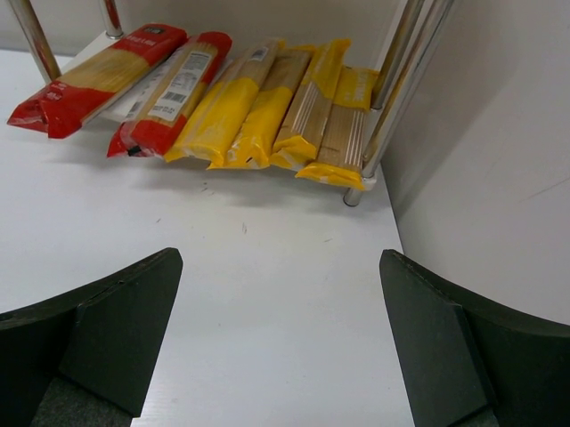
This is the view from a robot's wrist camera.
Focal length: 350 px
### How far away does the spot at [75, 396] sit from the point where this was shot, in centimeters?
8

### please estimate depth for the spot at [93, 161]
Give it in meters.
0.52

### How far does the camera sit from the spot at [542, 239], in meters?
0.32

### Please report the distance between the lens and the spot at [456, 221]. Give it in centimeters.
44

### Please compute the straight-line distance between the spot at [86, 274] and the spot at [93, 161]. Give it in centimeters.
19

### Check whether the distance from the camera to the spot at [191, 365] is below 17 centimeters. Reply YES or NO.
NO

